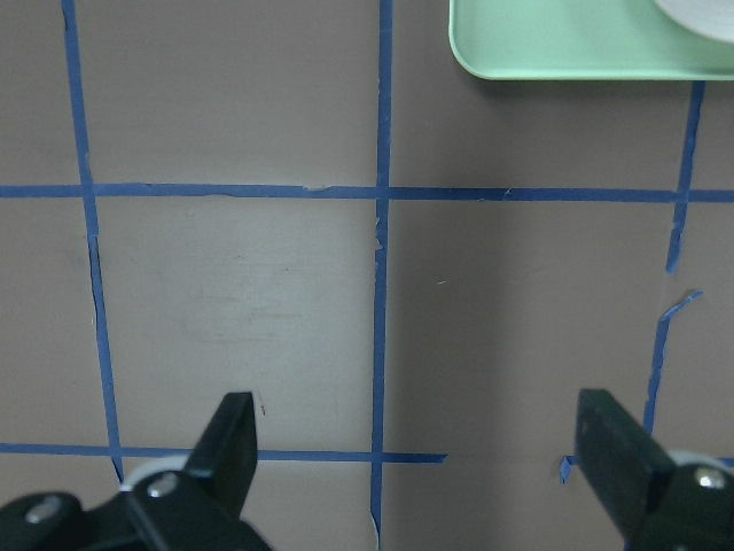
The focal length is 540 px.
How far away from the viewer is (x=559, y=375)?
1.519 ft

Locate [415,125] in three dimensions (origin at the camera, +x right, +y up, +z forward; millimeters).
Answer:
(31, 115, 417)

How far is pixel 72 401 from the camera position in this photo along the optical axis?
476 mm

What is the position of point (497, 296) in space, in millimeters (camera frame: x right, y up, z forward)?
(101, -19, 448)

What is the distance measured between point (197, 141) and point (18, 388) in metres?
0.277

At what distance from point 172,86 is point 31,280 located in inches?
8.05

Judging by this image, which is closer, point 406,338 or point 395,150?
point 395,150

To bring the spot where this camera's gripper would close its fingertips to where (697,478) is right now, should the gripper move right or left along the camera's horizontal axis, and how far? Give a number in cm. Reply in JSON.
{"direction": "right", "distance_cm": 4.8}

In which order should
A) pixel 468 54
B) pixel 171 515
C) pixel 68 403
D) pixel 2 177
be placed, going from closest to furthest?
pixel 171 515 → pixel 468 54 → pixel 2 177 → pixel 68 403

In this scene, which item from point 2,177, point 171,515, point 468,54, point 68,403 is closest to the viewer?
point 171,515

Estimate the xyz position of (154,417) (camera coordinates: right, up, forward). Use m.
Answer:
(-0.198, -0.128, 0.478)

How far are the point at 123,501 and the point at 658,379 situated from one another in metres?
0.469

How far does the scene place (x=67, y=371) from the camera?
470mm

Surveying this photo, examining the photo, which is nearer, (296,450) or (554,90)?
(554,90)

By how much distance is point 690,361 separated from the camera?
458 millimetres

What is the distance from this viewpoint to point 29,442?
1.599 ft

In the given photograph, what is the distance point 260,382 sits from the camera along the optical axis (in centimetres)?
46.8

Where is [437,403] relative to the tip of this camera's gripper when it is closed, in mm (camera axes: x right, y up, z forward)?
(42, -75, 312)

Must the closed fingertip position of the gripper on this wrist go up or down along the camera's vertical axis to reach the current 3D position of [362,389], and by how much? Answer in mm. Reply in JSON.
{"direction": "down", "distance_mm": 63}

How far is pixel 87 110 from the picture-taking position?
41.8cm

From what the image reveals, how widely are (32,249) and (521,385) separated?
1.405 ft

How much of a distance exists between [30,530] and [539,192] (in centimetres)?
40.2

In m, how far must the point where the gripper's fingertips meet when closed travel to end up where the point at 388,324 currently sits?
0.295

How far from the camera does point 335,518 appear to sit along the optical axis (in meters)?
0.499

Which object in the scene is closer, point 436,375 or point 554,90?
point 554,90

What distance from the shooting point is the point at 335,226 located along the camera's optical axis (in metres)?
0.436

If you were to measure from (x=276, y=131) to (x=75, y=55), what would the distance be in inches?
6.43
